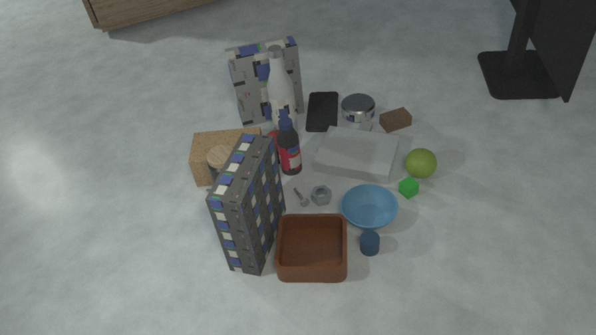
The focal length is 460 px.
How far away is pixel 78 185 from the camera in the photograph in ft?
3.558

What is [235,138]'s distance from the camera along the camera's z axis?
102.8 cm

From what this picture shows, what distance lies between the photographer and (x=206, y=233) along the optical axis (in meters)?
0.944

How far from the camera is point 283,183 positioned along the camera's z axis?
1.025m

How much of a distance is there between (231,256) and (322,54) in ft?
2.553

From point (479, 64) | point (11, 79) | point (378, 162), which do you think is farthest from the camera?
point (11, 79)

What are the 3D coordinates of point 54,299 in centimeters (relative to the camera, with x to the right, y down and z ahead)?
(-45.4, 24.7, 86.6)

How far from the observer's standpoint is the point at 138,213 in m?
1.003

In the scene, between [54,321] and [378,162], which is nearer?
[54,321]

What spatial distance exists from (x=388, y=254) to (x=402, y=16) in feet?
3.076

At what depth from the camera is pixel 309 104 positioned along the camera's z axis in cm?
120.9

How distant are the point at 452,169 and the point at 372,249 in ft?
0.952

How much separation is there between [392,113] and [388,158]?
15.7 cm

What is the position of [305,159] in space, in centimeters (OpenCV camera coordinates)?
(1.8, -1.8, 107.3)

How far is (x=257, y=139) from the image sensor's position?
82.4cm

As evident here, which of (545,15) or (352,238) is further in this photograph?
(545,15)

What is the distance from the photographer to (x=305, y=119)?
3.873ft
